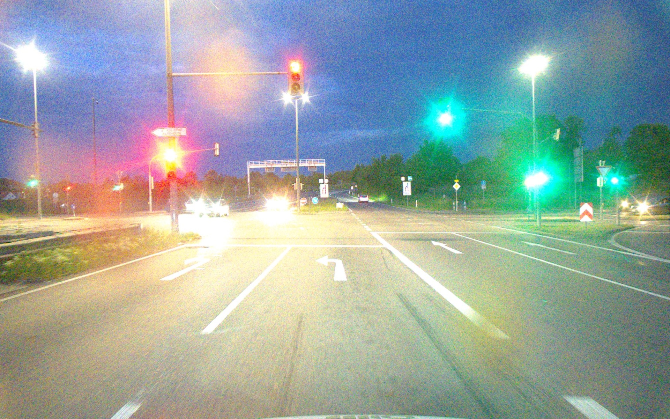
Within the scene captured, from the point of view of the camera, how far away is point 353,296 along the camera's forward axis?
9.33 m

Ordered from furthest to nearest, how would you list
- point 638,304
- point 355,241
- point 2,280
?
point 355,241 → point 2,280 → point 638,304

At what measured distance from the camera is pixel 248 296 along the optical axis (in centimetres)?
934

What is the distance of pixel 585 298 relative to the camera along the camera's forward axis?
9274 mm

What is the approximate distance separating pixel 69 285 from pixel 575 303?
8.95 metres

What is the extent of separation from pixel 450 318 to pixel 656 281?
6.27 metres

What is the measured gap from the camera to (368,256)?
16116mm

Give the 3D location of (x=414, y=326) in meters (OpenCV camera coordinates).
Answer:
(0.93, 1.45, 7.13)

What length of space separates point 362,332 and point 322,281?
4.36 meters

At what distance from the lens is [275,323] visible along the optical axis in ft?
23.9

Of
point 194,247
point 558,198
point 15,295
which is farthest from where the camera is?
point 558,198

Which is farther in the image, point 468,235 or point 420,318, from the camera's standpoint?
point 468,235

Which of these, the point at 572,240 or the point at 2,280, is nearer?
the point at 2,280

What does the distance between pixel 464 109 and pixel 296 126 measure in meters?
29.3

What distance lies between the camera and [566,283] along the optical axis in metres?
11.1

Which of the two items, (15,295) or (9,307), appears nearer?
(9,307)

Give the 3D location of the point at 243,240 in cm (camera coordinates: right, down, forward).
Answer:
(-378, 128, 2204)

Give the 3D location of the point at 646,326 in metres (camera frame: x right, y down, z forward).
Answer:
(3.87, 1.46, 7.13)

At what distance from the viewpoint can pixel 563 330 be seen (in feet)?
22.8

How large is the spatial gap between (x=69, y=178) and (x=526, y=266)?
57.4 metres

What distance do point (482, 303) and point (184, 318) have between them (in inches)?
177

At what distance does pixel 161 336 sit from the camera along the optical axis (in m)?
6.48

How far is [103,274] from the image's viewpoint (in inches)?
471
